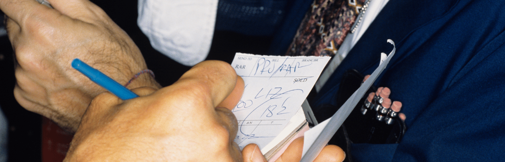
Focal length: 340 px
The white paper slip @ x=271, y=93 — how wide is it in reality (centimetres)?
about 8 cm
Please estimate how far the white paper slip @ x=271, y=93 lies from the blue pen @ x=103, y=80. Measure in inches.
about 6 in
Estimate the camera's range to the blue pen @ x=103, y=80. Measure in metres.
about 0.29 m
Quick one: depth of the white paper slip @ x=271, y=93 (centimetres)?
about 35 cm
